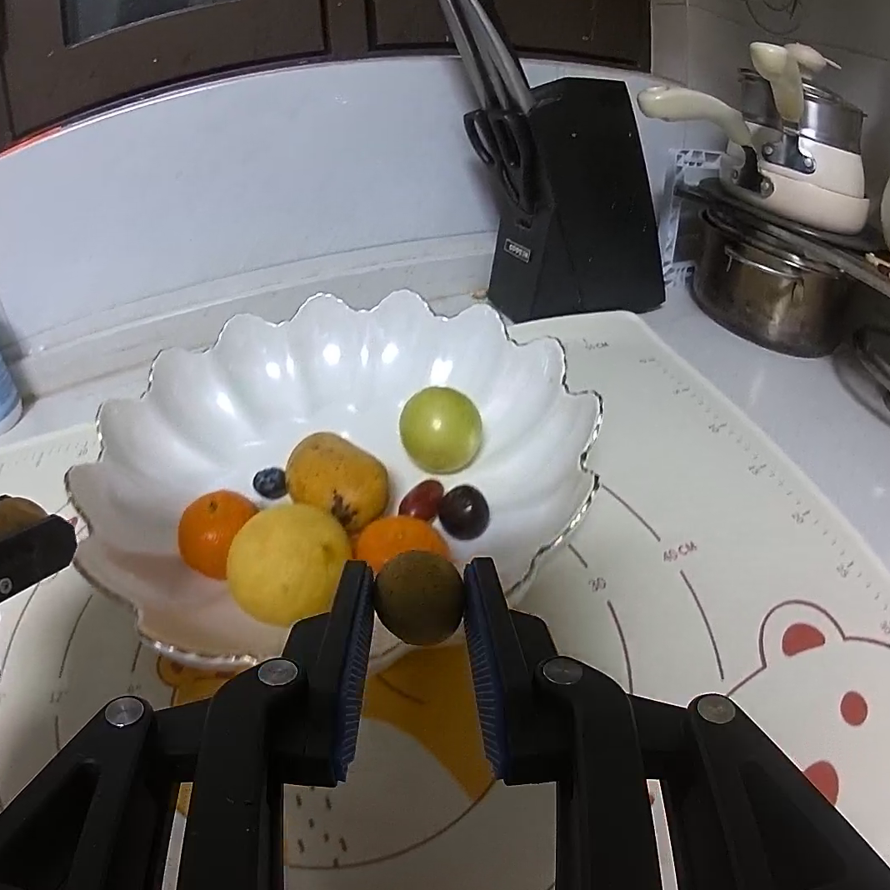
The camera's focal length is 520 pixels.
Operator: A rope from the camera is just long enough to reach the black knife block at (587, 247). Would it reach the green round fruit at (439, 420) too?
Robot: yes
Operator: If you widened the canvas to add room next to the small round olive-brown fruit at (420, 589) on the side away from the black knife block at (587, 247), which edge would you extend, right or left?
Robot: left
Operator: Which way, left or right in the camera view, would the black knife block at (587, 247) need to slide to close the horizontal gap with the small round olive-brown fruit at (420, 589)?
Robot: left
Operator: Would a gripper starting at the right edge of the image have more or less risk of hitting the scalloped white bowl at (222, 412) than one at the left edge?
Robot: less
